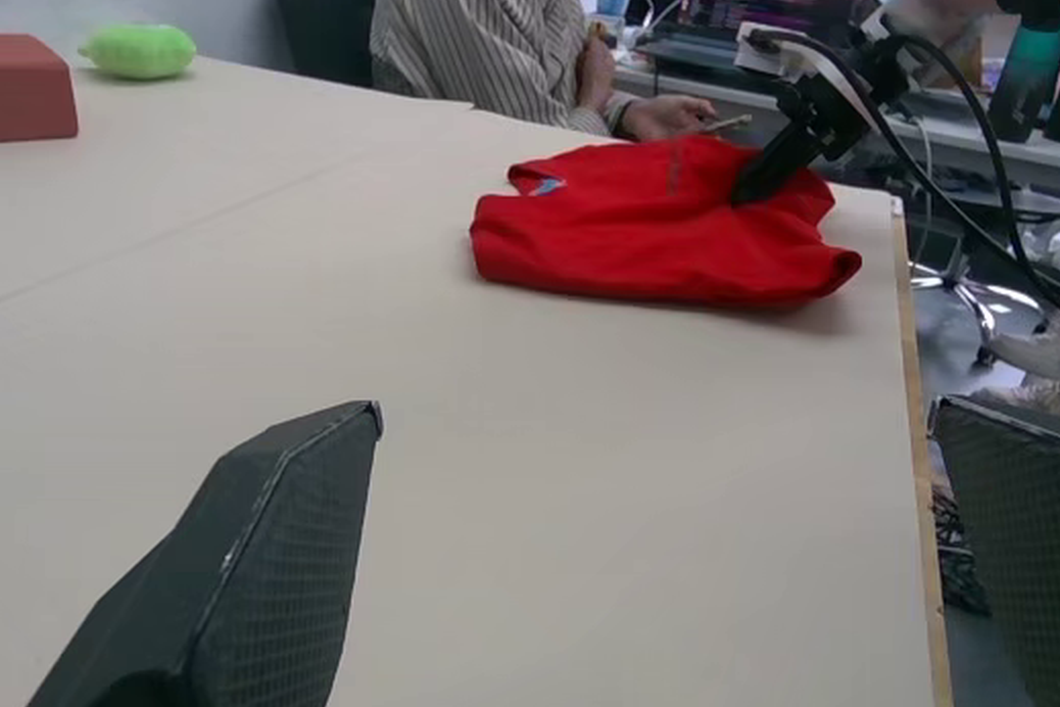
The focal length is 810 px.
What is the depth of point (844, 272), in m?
0.425
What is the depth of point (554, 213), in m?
0.489
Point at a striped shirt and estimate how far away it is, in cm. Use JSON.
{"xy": [478, 21], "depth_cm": 99.6}
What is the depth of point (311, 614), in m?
0.076
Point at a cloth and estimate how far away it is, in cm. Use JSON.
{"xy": [611, 221], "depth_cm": 49.5}
